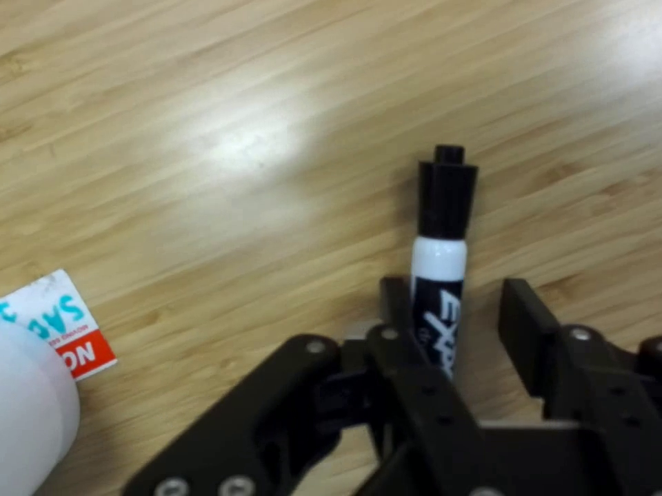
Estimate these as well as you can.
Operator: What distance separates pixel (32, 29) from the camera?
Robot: 0.159 meters
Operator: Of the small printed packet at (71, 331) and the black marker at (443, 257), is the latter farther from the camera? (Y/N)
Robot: N
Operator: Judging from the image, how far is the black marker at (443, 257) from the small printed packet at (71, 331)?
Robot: 0.127 meters
